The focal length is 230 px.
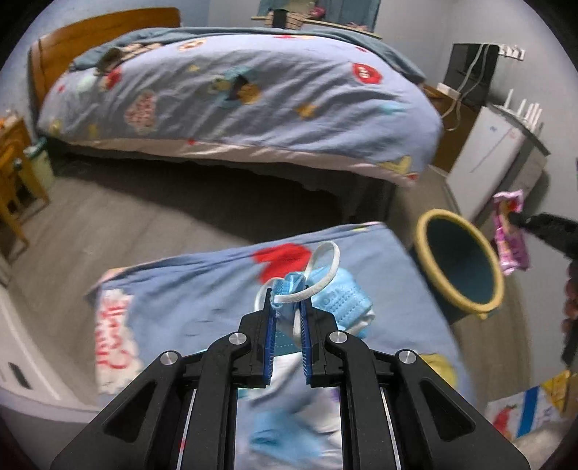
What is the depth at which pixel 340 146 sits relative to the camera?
409 mm

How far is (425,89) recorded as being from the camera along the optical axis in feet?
3.789

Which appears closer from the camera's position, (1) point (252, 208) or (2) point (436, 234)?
(2) point (436, 234)

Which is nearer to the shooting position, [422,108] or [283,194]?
[422,108]

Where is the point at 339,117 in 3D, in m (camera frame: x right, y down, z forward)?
(0.103, -0.244, 0.414)

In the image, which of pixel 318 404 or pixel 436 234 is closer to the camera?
pixel 318 404

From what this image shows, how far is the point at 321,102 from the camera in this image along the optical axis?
422 millimetres

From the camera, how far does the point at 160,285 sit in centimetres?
26.7

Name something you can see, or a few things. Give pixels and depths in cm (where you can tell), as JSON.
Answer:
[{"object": "blue face mask", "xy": [336, 299], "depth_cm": 14.7}, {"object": "blue cartoon cloth", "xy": [201, 290], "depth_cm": 28.2}, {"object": "bin", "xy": [490, 261]}, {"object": "blue patterned duvet", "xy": [234, 97], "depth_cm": 47.2}]

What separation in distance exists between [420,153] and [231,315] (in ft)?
1.375

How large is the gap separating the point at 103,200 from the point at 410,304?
1054 millimetres

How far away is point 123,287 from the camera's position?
259 mm

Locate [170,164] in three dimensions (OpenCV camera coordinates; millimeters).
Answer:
(-509, -306, 839)

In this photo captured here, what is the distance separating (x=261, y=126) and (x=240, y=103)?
0.287ft

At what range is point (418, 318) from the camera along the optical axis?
29.3 cm

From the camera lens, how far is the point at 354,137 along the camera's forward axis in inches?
15.58

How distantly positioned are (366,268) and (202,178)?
2.283 feet

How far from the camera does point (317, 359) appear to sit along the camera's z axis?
0.216 feet
